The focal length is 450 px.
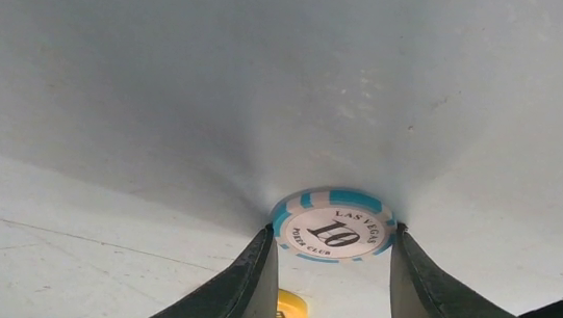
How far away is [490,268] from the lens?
0.522 feet

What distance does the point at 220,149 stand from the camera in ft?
0.391

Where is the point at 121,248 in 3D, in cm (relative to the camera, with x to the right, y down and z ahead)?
(-5.7, 3.3, 16.8)

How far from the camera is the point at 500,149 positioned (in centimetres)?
10.9

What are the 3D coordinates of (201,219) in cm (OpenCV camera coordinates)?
(-2.5, 2.0, 14.7)

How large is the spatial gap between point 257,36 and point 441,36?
0.036 m

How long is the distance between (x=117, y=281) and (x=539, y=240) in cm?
16.4

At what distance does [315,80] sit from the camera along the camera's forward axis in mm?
98

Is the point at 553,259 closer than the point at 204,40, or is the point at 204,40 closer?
the point at 204,40

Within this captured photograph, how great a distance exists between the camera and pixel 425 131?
0.350 feet

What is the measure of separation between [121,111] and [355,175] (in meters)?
0.060

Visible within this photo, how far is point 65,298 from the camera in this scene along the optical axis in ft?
0.687

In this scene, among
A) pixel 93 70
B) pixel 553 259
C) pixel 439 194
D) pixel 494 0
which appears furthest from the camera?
pixel 553 259

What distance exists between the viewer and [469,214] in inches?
5.21

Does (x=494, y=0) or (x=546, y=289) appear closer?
(x=494, y=0)

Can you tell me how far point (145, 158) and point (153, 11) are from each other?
0.046 m

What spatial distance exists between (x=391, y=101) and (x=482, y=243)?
75mm

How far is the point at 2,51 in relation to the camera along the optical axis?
102 millimetres

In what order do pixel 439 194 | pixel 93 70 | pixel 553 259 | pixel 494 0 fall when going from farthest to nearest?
pixel 553 259
pixel 439 194
pixel 93 70
pixel 494 0

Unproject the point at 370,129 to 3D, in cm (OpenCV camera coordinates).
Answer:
(2.2, -0.7, 10.8)

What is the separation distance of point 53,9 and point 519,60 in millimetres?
92

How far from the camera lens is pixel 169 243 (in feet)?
0.530
